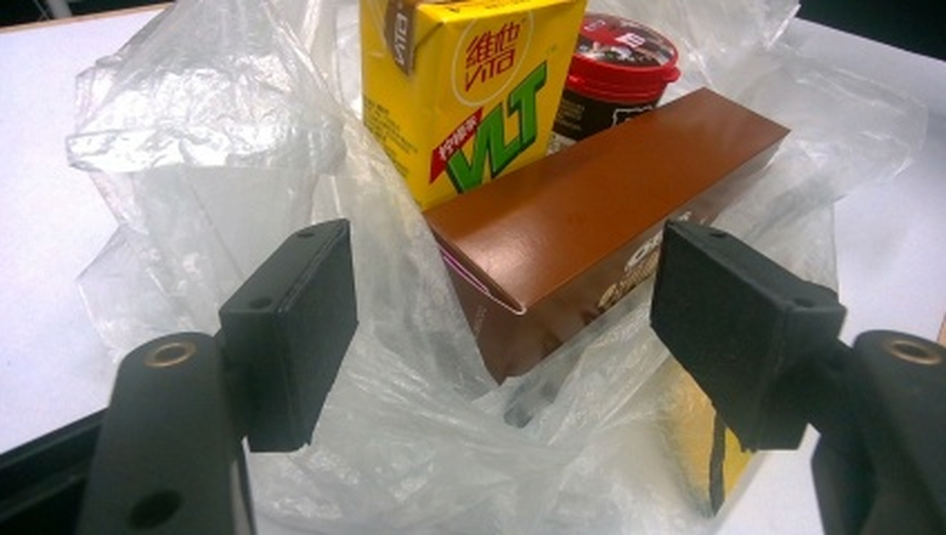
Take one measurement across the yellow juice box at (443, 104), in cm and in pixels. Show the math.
True size: about 7.1 cm
Edge pixels: (364, 104), (556, 104)
Apparent size = 556 - 364 = 192 px
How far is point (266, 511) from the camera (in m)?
0.137
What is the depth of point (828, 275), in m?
0.227
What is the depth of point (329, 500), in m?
0.139
